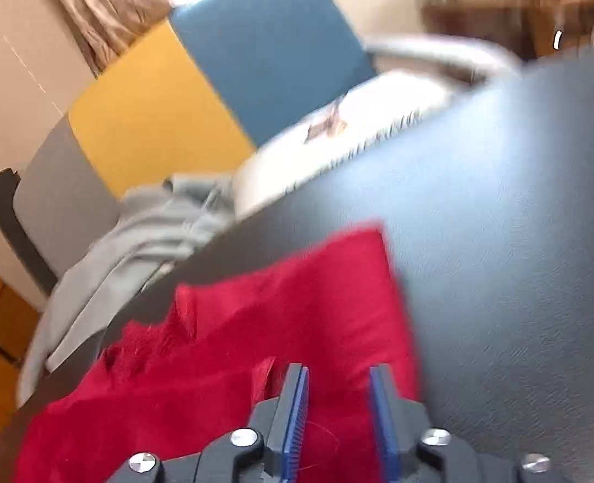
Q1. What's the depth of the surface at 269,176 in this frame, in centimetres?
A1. 62 centimetres

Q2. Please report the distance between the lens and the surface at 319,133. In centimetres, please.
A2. 60 centimetres

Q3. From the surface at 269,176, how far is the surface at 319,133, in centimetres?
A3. 12 centimetres

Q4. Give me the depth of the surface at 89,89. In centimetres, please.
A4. 72 centimetres

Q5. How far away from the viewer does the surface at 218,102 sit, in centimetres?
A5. 77 centimetres

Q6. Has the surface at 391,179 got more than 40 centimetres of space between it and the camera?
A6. Nope

